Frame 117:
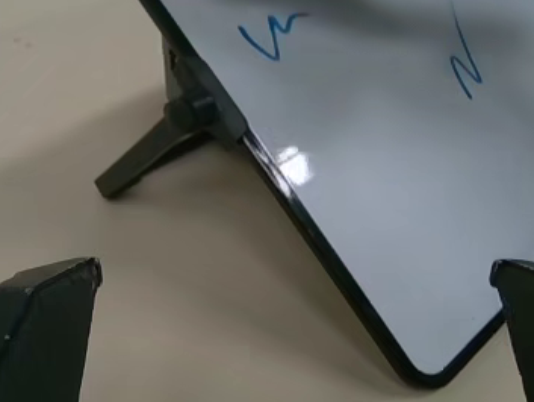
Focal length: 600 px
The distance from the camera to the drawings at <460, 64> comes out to 10 in.
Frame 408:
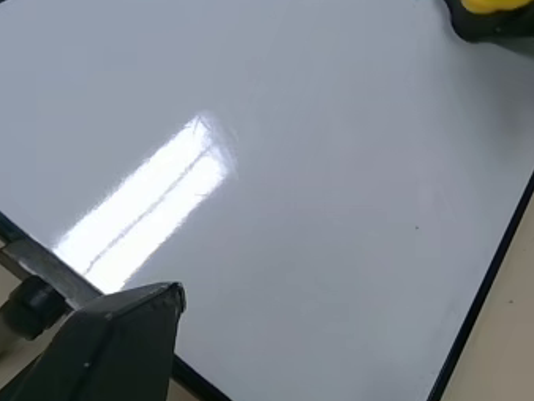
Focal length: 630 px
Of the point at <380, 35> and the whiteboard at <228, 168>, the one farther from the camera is the point at <380, 35>.
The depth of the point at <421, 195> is 10 in.
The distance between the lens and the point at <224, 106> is 9 in.
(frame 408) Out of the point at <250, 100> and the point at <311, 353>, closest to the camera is the point at <311, 353>.
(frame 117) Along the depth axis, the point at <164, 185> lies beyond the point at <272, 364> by 3 in.
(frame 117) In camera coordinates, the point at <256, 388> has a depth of 8 in.
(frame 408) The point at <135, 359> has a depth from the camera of 3 in.
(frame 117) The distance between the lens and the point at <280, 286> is 9 in.
